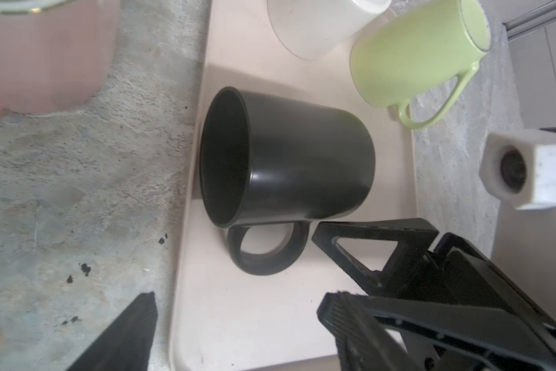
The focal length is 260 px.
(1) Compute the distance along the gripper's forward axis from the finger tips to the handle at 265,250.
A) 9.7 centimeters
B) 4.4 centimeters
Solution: A
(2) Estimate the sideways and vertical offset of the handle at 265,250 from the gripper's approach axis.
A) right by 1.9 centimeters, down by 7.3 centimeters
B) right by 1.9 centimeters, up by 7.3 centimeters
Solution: A
